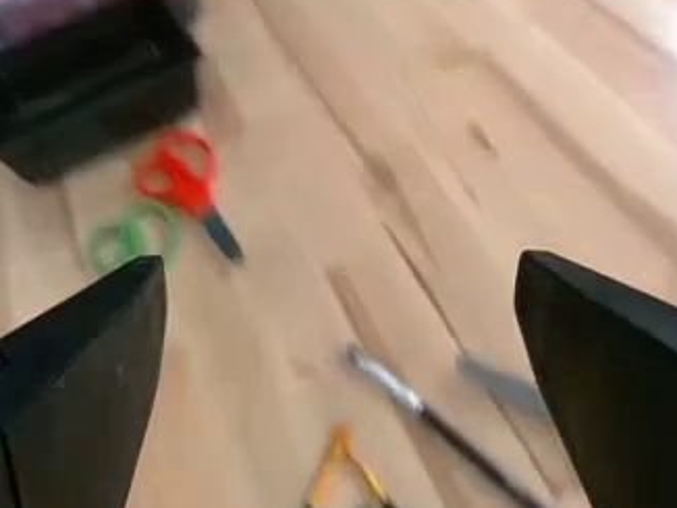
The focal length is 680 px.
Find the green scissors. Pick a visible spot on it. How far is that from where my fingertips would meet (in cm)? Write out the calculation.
Where the fingertips would meet: at (359, 290), depth ≈ 10.9 cm
Green scissors: at (119, 241), depth ≈ 42.3 cm
Ahead = object depth - fingertip depth = 42.3 - 10.9 = 31.4 cm
Right of the fingertips ≈ -12.0 cm
Down from the fingertips ≈ 2.3 cm
Distance = √(ahead² + right² + down²) = √(31.4² + (-12.0)² + 2.3²) = 33.7 cm
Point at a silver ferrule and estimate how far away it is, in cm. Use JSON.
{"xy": [405, 397], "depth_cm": 32.3}
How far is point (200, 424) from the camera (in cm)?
33.7
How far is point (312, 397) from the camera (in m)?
0.336
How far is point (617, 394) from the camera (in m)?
0.079
